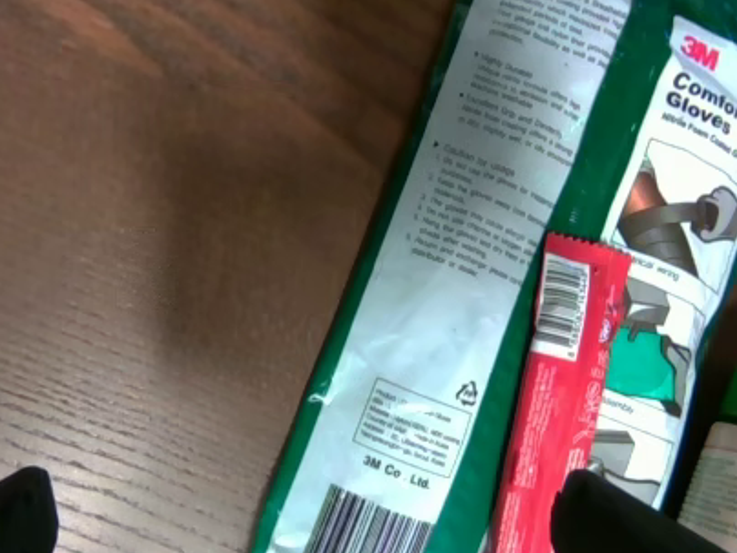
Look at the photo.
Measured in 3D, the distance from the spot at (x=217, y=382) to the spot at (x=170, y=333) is 0.023 m.
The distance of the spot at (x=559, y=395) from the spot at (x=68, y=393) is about 0.158 m.
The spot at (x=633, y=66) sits 0.214 m from the camera.
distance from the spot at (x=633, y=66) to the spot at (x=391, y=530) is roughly 0.175 m
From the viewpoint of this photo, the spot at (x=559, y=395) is 0.198 m away.
